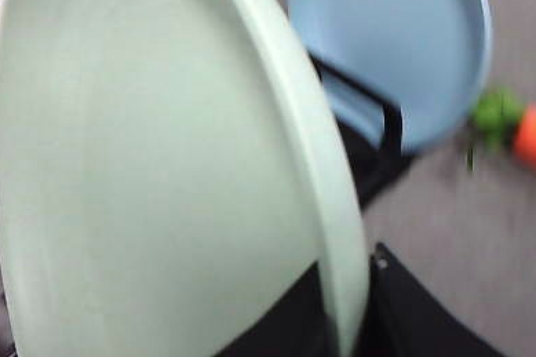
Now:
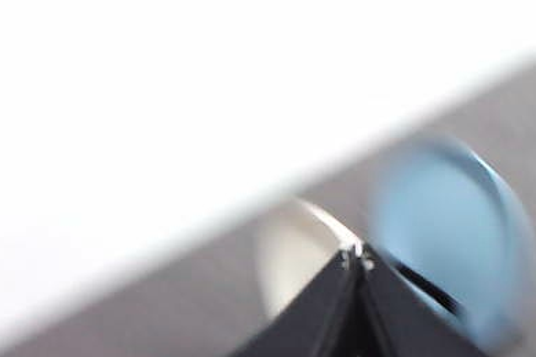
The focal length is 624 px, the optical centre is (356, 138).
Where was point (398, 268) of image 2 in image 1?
[324, 71]
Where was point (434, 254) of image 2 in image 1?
[369, 51]
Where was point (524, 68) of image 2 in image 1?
out of view
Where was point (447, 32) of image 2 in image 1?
out of view
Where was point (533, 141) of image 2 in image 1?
out of view
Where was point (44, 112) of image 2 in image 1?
out of view
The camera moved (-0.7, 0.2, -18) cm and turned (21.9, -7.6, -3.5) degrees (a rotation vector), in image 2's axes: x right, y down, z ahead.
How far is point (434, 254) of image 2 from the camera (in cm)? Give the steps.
Same point in image 1: (369, 51)
Lens distortion: small
With the camera's turn undone = (369, 51) rotated by (-21.9, 7.6, 3.5) degrees = (453, 297)
Shift in y = 297 - 254 = 43 px
Pixels from centre = 297 - 138 = 159 px
Depth = (focal length * move down - pixels from centre * move ahead) / shift = (624 * 0.2 - 159 * (-18)) / 43 = (124.8 - (-2862)) / 43 = 2986.8 / 43 = 69.5 cm
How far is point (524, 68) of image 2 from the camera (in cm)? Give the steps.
Same point in image 1: out of view, so can't triangulate
Estimated depth ~ 120.9 cm
